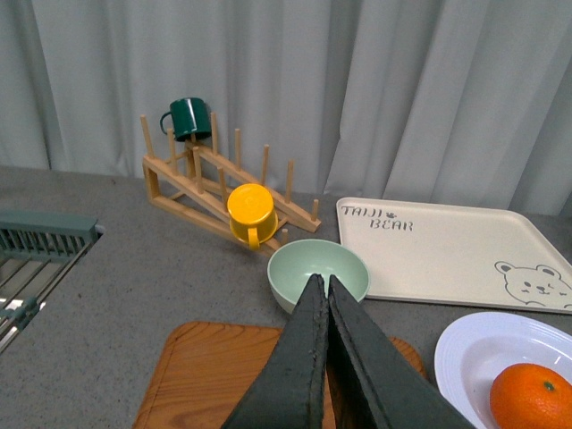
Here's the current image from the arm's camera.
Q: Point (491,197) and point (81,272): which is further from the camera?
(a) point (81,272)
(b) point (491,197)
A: (b)
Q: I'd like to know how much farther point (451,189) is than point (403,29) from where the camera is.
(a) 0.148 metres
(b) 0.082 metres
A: (a)
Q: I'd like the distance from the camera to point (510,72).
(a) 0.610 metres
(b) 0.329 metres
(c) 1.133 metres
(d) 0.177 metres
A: (a)
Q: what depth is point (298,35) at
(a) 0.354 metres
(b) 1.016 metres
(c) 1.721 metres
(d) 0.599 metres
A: (d)
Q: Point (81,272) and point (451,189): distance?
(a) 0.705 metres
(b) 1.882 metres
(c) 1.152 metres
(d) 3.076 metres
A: (a)
